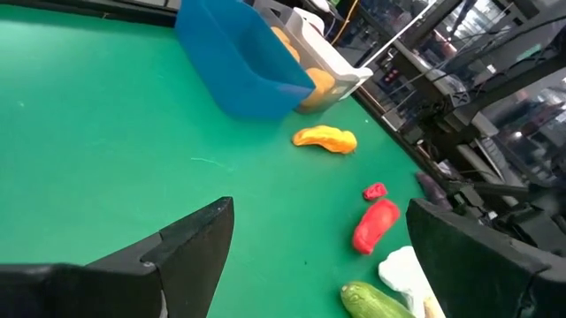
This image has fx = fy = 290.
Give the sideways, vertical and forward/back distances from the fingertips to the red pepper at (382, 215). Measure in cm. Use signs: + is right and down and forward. +10.7, +12.5, +21.1
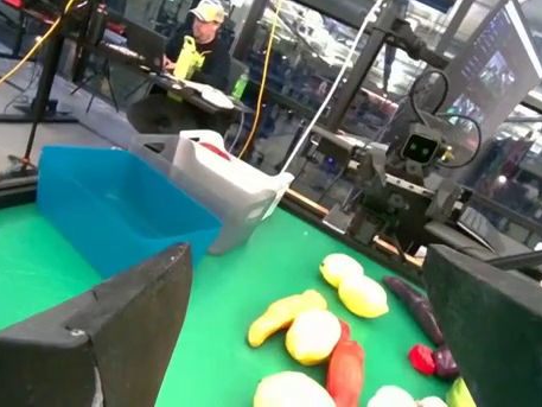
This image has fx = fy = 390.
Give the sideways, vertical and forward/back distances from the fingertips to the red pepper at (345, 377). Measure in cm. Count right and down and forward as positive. +6.2, +21.9, +17.6
